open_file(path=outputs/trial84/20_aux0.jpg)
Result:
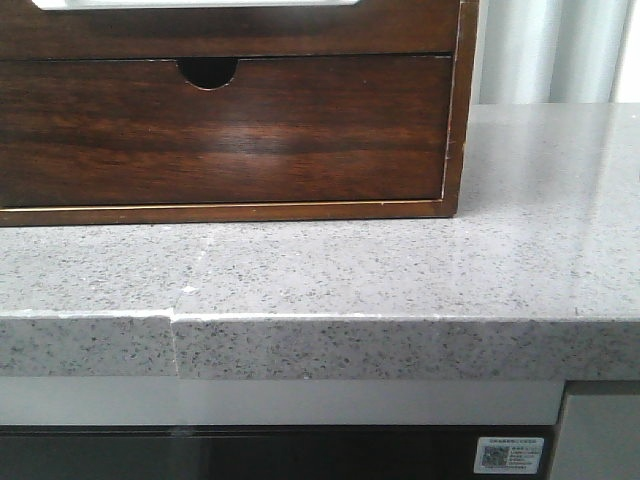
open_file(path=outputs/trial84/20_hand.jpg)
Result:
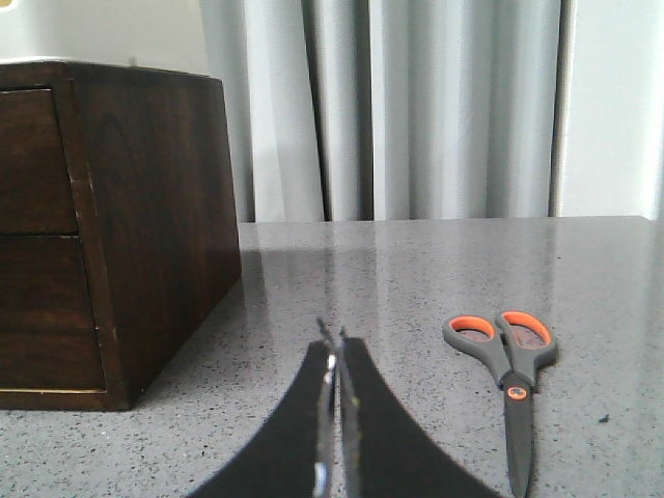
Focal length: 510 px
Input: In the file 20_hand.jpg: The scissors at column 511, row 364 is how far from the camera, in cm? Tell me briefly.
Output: It's about 33.8 cm away.
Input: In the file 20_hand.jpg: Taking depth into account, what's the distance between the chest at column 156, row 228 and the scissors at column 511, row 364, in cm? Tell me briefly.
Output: I'd say 25.7 cm.
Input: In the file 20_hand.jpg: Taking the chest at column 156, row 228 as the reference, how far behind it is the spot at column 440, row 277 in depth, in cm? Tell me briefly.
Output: The spot at column 440, row 277 is farther by 17.0 cm.
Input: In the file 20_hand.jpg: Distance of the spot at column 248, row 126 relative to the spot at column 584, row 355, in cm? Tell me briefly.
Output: Around 56.4 cm, point to point.
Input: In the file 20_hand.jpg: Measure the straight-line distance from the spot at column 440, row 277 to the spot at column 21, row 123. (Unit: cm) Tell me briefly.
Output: 38.6 cm
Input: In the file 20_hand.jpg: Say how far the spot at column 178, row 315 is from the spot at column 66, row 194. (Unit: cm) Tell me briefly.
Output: ~14.1 cm
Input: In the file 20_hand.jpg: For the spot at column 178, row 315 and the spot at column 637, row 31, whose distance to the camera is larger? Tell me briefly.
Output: the spot at column 637, row 31
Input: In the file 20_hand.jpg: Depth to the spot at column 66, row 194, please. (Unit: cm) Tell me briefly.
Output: It's 27.9 cm away.
